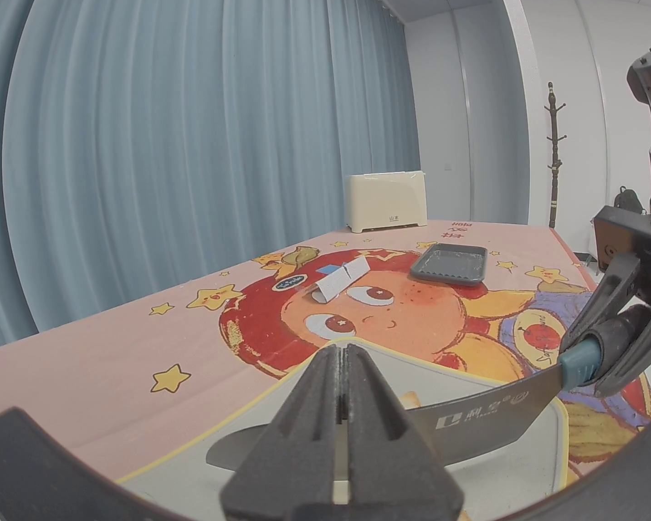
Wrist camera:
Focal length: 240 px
**Question:** In three-dimensional space, how far apart are the dark rectangular plate at column 447, row 264 and the knife at column 479, row 418? I need it in centimeters.
**Answer:** roughly 31.3 cm

**Question:** What depth does the camera see the knife at column 479, row 418 at? I need it in centimeters.
**Answer:** roughly 7.3 cm

**Question:** Estimate how far from the lens the surface at column 439, row 125 is. I need it in centimeters.
**Answer:** roughly 207.6 cm

**Question:** Measure the surface at column 468, row 329 to the surface at column 286, row 136, straight line. I need it in centimeters.
**Answer:** roughly 116.3 cm

**Question:** Is the dark rectangular plate at column 447, row 264 in front of the surface at column 286, row 136, as seen from the camera? Yes or no?
**Answer:** yes

